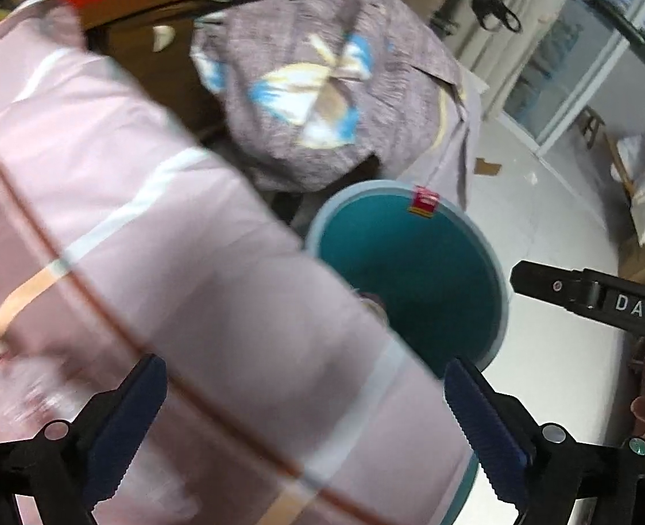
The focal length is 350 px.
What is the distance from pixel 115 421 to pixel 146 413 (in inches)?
0.70

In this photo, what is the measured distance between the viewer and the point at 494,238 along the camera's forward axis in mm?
1064

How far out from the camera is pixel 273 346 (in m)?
0.198

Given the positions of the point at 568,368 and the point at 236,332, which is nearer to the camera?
the point at 236,332

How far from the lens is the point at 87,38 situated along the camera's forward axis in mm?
355

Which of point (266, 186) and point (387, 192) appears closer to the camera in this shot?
point (387, 192)

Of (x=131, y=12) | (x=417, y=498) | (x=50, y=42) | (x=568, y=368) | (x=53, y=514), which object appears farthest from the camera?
(x=568, y=368)

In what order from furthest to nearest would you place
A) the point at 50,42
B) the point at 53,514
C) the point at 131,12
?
the point at 131,12 > the point at 50,42 > the point at 53,514

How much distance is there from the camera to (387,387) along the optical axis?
8.13 inches

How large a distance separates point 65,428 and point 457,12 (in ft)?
2.834

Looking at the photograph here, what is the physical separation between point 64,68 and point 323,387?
348 millimetres

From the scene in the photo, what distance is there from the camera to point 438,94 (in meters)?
0.468

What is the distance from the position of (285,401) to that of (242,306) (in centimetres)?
6.1

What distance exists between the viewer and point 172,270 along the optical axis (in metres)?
0.208

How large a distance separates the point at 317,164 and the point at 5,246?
316 mm

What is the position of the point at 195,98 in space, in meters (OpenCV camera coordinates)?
(-0.256, -0.337, 0.636)

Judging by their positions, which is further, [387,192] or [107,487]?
[387,192]

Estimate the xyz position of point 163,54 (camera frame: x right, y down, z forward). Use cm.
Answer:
(-26.7, -35.7, 48.3)

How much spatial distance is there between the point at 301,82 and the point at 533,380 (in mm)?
949

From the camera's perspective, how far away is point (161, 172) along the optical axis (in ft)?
0.743

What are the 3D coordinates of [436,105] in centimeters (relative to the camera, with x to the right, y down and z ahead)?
(16.8, -22.7, 45.9)

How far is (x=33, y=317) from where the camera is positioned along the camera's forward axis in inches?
6.52

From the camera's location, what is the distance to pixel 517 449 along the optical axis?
2.49 inches
